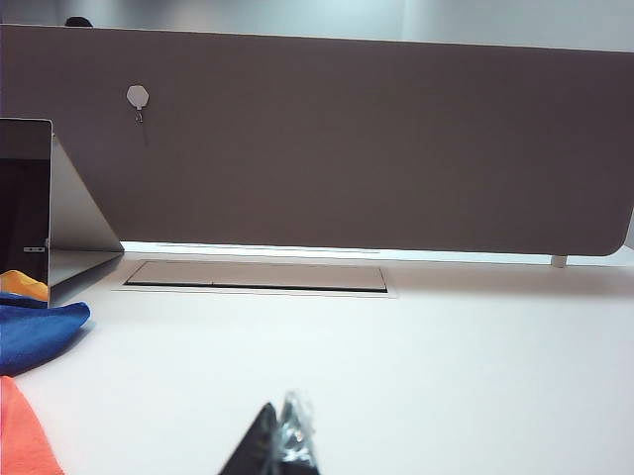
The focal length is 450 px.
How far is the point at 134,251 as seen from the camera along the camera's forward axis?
29.67 inches

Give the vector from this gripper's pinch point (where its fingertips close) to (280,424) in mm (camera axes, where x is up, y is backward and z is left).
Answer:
(1, 9, -1)

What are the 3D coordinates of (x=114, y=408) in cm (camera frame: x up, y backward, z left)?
(-14.7, -38.7, 17.8)

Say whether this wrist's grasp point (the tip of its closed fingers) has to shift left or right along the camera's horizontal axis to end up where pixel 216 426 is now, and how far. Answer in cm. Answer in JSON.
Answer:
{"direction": "left", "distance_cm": 7.8}

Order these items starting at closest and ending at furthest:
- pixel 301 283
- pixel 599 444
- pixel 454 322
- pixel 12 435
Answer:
pixel 12 435, pixel 599 444, pixel 454 322, pixel 301 283

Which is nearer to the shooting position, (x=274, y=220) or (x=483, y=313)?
(x=483, y=313)

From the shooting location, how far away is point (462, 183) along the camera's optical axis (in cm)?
71.8

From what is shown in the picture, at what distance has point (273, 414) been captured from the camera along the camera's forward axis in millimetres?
386

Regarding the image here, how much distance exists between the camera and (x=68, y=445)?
344 mm

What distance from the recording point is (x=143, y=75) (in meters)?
0.66

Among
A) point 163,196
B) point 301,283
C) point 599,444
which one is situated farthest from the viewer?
point 163,196

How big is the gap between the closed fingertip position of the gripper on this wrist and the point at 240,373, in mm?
366

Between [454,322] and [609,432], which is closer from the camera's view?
[609,432]

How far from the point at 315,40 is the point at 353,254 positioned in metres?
0.35

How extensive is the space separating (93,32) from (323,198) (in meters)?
0.40

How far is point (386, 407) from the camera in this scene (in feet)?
1.32

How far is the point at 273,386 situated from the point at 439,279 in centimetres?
35.7

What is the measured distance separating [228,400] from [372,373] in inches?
5.61

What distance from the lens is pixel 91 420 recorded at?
0.37 metres

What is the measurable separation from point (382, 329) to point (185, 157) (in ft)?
1.31

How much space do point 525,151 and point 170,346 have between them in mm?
581

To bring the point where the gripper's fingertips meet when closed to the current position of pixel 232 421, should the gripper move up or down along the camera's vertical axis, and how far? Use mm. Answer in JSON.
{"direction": "down", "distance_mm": 118}

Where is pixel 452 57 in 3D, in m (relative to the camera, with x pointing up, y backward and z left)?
(0.259, -0.656, -0.188)

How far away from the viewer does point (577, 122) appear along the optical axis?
2.260ft

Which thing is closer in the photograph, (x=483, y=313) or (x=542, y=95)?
(x=483, y=313)

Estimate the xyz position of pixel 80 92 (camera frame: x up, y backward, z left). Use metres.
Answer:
(0.210, -0.663, 0.355)

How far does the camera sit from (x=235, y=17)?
4.09m
